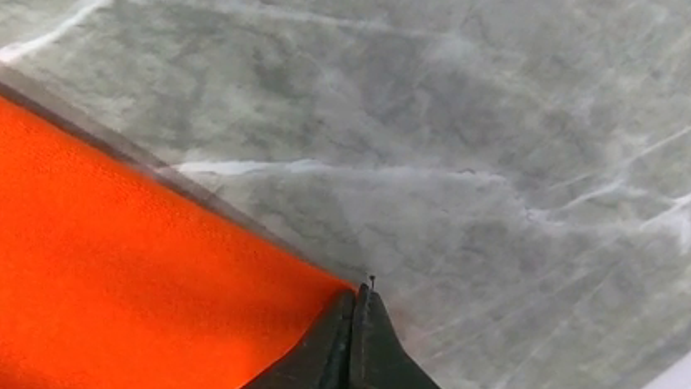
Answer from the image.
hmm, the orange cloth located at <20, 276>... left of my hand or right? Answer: left
